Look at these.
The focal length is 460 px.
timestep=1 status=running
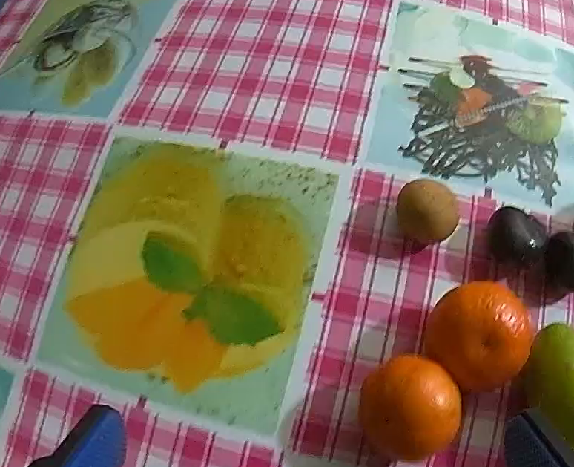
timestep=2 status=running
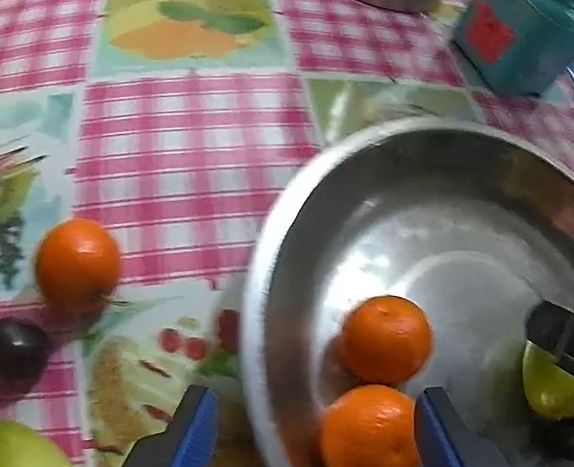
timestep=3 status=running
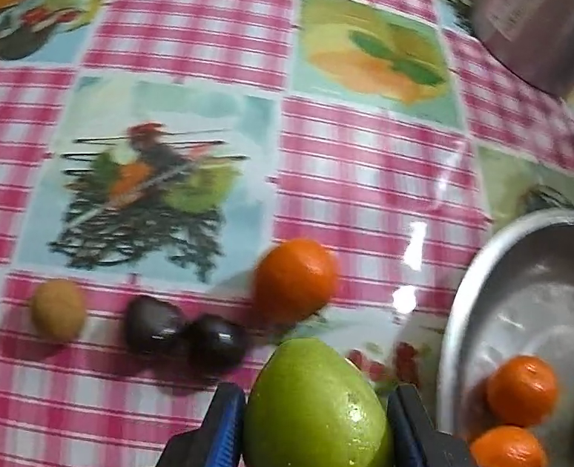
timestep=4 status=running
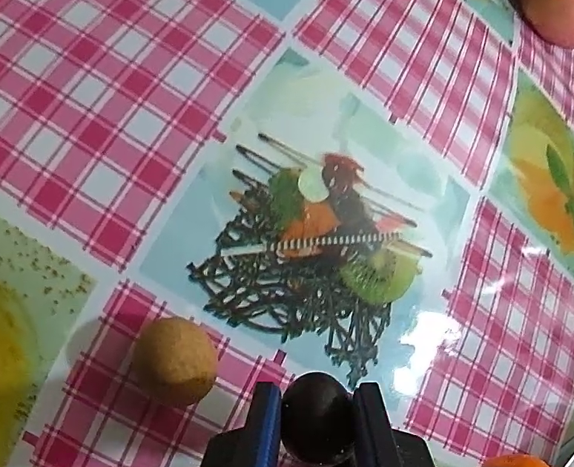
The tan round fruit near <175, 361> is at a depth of twelve centimetres.
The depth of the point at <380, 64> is twenty-one centimetres.
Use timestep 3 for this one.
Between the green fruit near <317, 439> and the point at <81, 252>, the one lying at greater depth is the point at <81, 252>.
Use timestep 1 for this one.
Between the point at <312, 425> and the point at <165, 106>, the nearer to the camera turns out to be the point at <312, 425>.
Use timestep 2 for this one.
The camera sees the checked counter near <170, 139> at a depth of twenty-two centimetres.
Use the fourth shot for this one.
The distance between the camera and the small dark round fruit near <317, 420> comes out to eleven centimetres.
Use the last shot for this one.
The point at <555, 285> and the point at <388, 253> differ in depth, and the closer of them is the point at <388, 253>.
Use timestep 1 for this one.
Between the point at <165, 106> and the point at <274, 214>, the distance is nine centimetres.
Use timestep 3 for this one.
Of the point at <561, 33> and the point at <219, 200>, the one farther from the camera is the point at <561, 33>.
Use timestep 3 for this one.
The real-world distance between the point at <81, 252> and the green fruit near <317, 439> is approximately fifteen centimetres.
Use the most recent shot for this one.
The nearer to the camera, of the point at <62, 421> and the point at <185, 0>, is the point at <62, 421>.
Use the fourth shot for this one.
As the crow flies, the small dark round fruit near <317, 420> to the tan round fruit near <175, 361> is four centimetres.
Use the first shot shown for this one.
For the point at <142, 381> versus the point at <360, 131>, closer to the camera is the point at <142, 381>.
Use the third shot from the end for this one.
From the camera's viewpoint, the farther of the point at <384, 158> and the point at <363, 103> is the point at <363, 103>.
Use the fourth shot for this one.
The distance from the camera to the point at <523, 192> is twenty-four centimetres.
